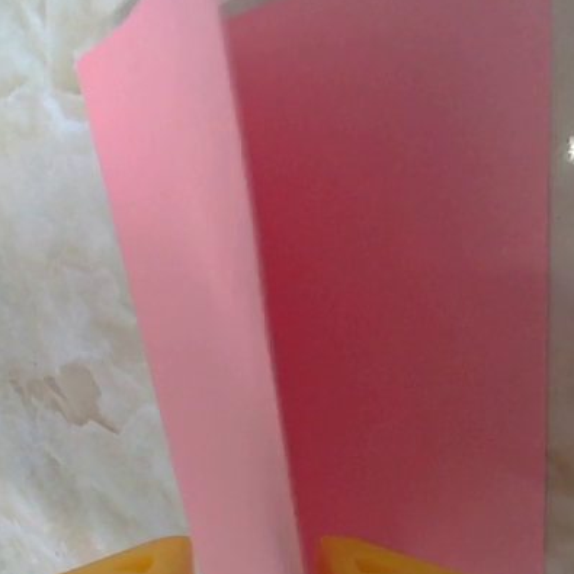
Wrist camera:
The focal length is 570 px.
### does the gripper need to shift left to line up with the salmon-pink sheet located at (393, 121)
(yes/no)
no

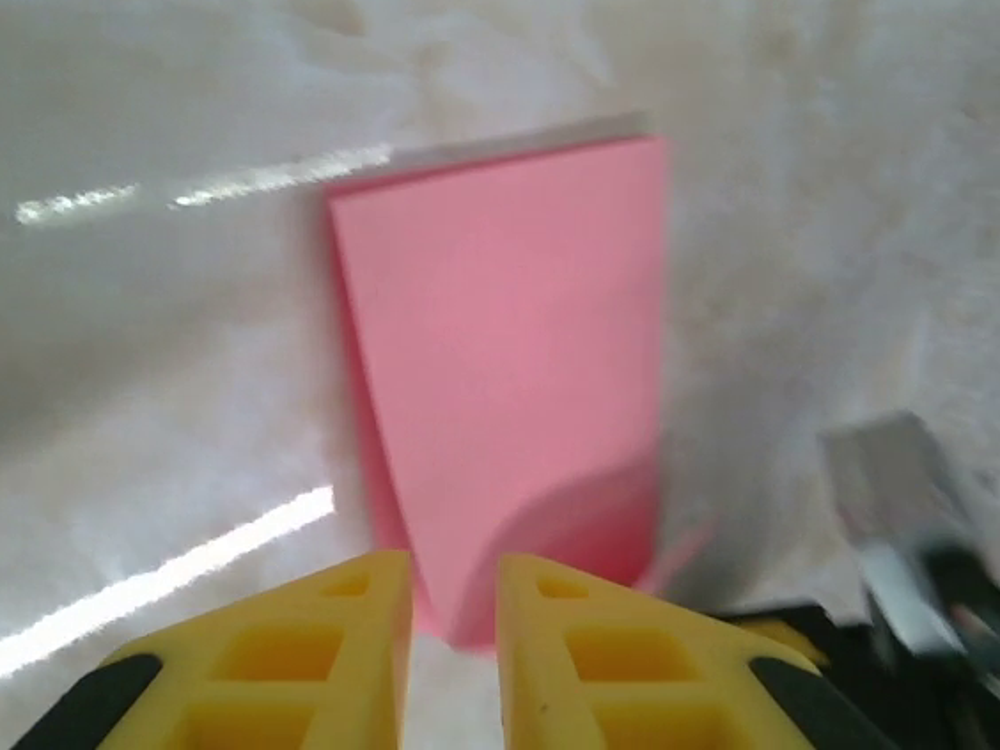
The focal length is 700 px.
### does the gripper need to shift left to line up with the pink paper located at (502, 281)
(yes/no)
no

